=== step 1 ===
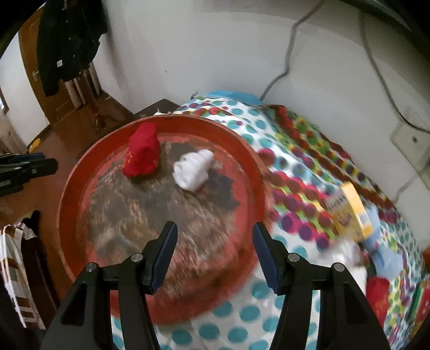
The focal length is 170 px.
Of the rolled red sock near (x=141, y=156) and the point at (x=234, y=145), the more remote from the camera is the point at (x=234, y=145).
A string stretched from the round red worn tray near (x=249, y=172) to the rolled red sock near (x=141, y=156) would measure 16.1 cm.
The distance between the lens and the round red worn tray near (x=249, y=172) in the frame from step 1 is 23.9 cm.
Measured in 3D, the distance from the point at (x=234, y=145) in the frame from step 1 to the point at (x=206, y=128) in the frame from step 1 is 6.5 cm.
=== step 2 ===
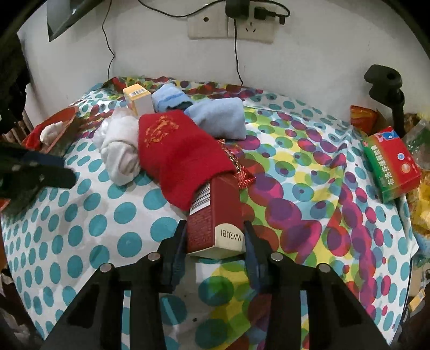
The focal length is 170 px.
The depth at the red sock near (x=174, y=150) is 12.0 cm.
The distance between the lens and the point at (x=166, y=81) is 33.0 cm.
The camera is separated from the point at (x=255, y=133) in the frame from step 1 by 28.5 cm.
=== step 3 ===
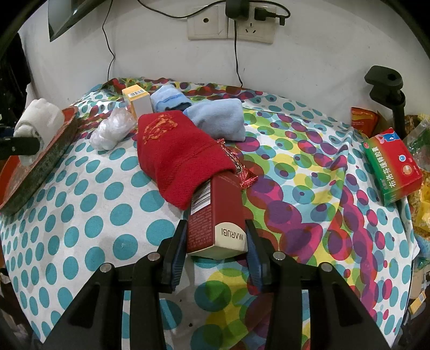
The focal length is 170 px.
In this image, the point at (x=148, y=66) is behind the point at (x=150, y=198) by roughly 17.0 cm.
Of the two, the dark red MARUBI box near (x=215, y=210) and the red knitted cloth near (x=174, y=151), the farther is the red knitted cloth.
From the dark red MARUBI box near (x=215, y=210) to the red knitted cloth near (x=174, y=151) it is 5.4 cm.
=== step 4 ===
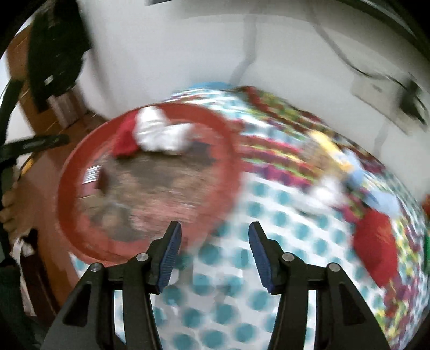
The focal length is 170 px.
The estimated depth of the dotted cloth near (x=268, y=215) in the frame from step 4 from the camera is 19.8 cm.
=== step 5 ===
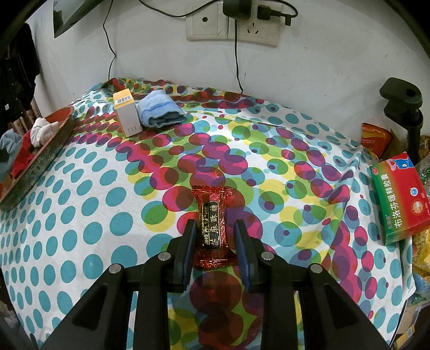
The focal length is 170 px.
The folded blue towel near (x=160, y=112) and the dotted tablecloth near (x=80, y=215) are 15.8 cm apart.
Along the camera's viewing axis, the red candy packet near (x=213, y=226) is 11.3 cm out.
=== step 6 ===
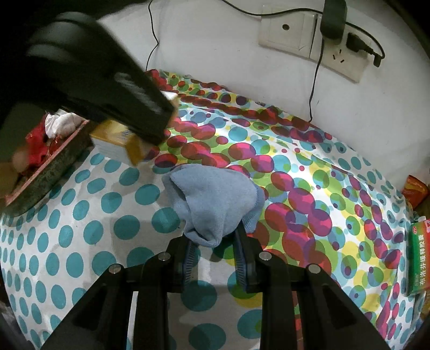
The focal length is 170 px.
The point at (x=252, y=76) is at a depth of 29.4 cm.
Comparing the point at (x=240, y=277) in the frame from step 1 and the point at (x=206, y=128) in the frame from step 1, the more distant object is the point at (x=206, y=128) in the frame from step 1.
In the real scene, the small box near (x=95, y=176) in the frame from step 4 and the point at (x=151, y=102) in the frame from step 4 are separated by 64.3 cm, point to point.
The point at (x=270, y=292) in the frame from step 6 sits 5.3 cm from the camera.
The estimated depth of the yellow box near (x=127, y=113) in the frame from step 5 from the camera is 18.5 cm.
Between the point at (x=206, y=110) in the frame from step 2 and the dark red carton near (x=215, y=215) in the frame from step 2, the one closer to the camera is the dark red carton near (x=215, y=215) in the frame from step 2.
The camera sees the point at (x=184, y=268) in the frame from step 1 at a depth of 17.9 cm.
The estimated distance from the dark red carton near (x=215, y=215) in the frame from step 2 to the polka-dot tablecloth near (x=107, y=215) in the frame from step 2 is 11.5 cm.
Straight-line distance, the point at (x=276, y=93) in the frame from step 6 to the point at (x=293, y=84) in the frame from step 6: 4.5 cm.
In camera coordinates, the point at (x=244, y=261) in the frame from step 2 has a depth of 11.2 cm.
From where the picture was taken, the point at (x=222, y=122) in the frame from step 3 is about 17.4 cm away.
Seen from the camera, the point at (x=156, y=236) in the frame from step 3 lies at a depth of 12.4 cm.
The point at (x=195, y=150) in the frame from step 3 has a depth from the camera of 12.0 cm.
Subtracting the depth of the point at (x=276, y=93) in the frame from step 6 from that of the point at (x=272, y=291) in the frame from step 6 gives -24.3 cm.
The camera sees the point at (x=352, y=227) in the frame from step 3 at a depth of 11.9 cm.
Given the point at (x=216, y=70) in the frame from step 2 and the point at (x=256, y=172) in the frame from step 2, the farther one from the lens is the point at (x=216, y=70) in the frame from step 2.
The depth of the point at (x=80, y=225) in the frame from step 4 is 18.7 cm.
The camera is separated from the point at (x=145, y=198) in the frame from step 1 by 23.1 cm.
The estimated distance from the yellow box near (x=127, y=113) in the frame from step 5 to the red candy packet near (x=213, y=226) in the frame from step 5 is 18.3 cm.
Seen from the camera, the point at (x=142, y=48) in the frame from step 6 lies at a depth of 33.5 cm.
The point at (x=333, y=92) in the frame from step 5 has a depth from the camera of 19.1 cm.
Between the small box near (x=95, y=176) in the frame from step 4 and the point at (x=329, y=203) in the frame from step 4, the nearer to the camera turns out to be the point at (x=329, y=203) in the frame from step 4.
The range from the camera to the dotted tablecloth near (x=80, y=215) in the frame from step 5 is 13.0 cm.
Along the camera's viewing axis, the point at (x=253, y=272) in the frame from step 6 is 6.9 cm out.
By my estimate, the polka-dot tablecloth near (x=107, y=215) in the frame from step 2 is 13.7 cm from the camera.
